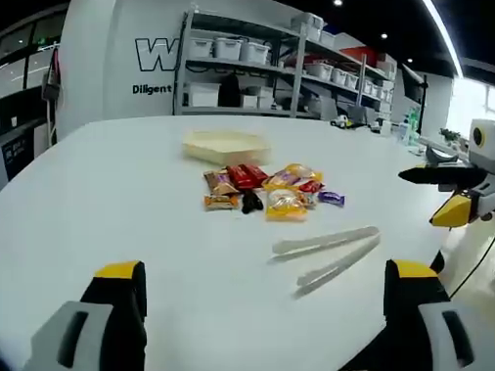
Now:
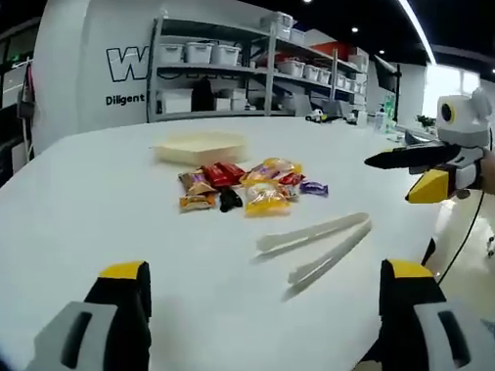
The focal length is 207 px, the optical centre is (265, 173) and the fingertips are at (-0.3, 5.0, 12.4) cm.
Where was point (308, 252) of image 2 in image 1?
[319, 259]
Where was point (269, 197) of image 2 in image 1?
[288, 203]
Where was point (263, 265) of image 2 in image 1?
[276, 267]
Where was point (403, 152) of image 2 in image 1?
[434, 169]
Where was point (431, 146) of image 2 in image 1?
[461, 166]
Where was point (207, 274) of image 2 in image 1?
[225, 271]
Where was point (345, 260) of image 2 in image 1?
[351, 269]
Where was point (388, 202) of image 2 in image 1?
[399, 218]
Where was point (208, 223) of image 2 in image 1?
[229, 224]
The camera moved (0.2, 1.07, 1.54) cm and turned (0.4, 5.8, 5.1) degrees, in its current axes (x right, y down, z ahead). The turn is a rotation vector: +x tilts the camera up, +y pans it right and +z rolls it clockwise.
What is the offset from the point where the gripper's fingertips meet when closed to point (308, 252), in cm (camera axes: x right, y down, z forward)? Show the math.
In image 1: (319, 259)
Lens distortion: small
With the camera's turn undone = (319, 259) rotated by (-0.4, -5.8, -5.1) degrees = (305, 255)
Disparity in x = 305 - 308 = -3 px, too small to triangulate
Depth by eye ≈ 17.8 cm
Right of the camera ≈ 4.0 cm
Down from the camera ≈ 7.3 cm
Offset = (right, down, depth) - fingertips = (4.0, 7.3, 17.8) - (-0.3, 5.0, 12.4) = (4.3, 2.3, 5.4) cm
Between the fingers? no
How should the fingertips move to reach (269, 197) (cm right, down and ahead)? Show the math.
In image 1: (288, 203)
Lens distortion: small
With the camera's turn undone = (288, 203) rotated by (-0.4, -5.8, -5.1) degrees = (270, 203)
Disparity in y = 203 - 197 = 6 px, too small to triangulate
Depth by eye ≈ 24.6 cm
Right of the camera = (x - centre x) * depth / focal length = (269 - 265) * 24.6 / 207 = 0.5 cm
Down from the camera = (y - centre y) * depth / focal length = (197 - 173) * 24.6 / 207 = 2.9 cm
Offset = (right, down, depth) - fingertips = (0.5, 2.9, 24.6) - (-0.3, 5.0, 12.4) = (0.8, -2.1, 12.2) cm
Between the fingers? no
